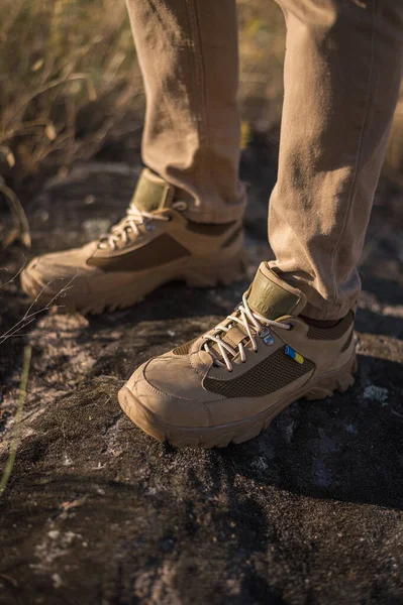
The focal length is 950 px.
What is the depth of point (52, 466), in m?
1.004
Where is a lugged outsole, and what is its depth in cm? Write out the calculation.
Pixel: (233, 428)
Opposite edges: (144, 432), (353, 383)
Size in the image = √((353 − 144)² + (432 − 383)²) = 215 px
Actual size ≈ 23.0 cm
Depth = focal length × actual size / size in the image = 950 × 23.0 / 215 = 101.6 cm
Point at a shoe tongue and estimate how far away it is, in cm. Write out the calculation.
Pixel: (266, 304)
Opposite edges: (212, 352), (287, 283)
Size in the image = √((287 − 212)² + (352 − 283)²) = 102 px
Actual size ≈ 11.1 cm
Depth = focal length × actual size / size in the image = 950 × 11.1 / 102 = 103.4 cm
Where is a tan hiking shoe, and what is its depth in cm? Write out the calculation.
Pixel: (241, 370)
Opposite edges: (132, 420), (353, 320)
Size in the image = √((353 − 132)² + (420 − 320)²) = 243 px
Actual size ≈ 26.5 cm
Depth = focal length × actual size / size in the image = 950 × 26.5 / 243 = 103.6 cm
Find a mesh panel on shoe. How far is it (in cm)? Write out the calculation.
Pixel: (262, 377)
Opposite edges: (207, 389), (312, 362)
Size in the image = √((312 − 207)² + (389 − 362)²) = 108 px
Actual size ≈ 11.9 cm
Depth = focal length × actual size / size in the image = 950 × 11.9 / 108 = 104.7 cm
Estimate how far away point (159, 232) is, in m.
1.267
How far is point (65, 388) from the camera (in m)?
1.153
